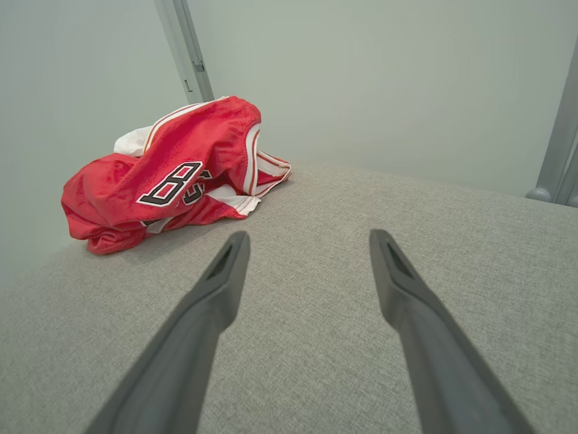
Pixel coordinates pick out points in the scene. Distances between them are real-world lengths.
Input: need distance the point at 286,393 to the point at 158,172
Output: My estimate is 25.2cm.
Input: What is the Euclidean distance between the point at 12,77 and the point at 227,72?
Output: About 52.8cm, straight-line.
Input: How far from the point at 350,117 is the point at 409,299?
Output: About 71.0cm apart.
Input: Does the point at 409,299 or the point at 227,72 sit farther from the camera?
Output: Farther: the point at 227,72
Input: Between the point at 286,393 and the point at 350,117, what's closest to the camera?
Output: That's the point at 286,393.
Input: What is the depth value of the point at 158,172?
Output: About 32.2cm.
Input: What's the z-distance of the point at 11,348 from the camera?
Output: 27.3cm.
